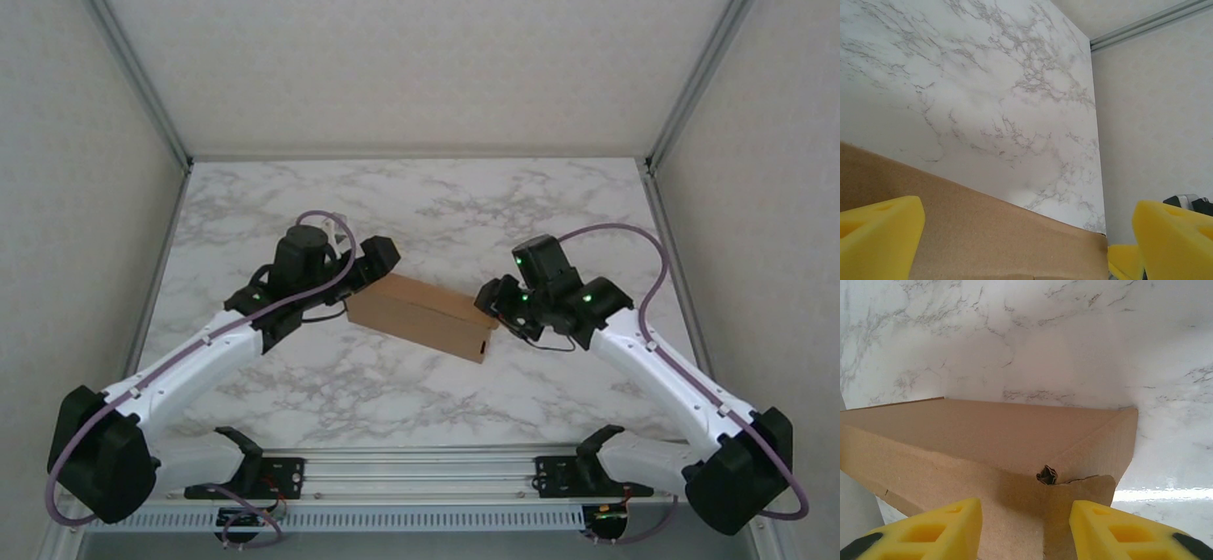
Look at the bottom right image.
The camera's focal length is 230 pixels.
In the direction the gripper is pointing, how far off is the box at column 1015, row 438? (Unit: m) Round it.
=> 0.05 m
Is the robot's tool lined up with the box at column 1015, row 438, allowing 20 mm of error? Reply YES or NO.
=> YES
